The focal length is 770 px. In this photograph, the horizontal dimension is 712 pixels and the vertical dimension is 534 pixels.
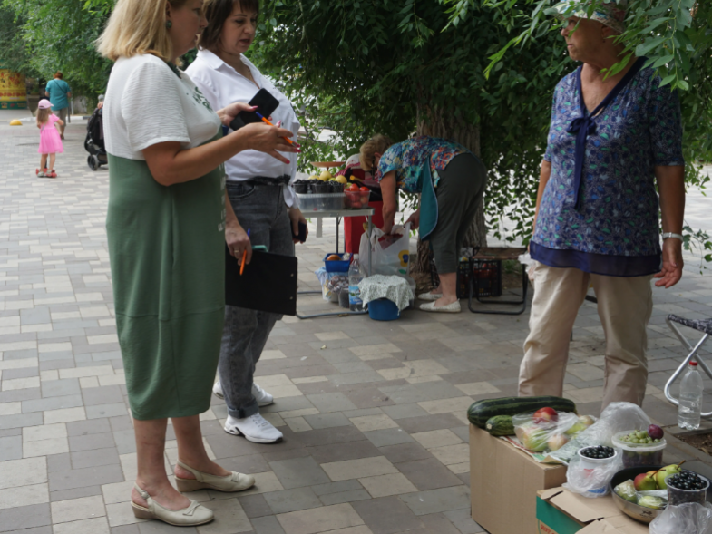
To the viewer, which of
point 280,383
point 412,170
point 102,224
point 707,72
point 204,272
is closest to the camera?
point 204,272

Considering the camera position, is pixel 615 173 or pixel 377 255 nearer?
pixel 615 173

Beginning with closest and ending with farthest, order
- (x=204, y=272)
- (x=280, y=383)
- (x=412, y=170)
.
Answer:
(x=204, y=272), (x=280, y=383), (x=412, y=170)

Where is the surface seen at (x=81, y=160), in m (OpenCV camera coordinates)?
(-6.63, -2.58, 18.65)

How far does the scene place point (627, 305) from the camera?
3.05 meters

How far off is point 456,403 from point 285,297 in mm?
1313

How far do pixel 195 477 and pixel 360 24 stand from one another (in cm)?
360

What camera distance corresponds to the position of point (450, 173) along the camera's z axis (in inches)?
232

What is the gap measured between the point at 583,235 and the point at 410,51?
3089 mm

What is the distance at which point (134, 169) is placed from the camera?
8.44 feet

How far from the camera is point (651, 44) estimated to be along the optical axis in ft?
7.10

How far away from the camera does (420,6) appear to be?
5576 millimetres

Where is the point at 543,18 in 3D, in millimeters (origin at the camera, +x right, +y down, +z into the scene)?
(935, -1238, 3860)

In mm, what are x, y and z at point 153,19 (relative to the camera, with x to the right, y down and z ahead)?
(-661, -809, 2527)

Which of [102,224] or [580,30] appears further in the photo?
[102,224]

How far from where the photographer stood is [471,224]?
677cm

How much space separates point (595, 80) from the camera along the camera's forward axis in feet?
9.95

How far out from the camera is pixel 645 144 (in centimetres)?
294

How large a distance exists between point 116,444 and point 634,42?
2.78m

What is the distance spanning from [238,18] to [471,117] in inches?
119

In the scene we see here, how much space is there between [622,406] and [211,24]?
2261mm

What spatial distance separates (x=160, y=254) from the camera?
8.63 feet

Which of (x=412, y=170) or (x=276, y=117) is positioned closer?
(x=276, y=117)
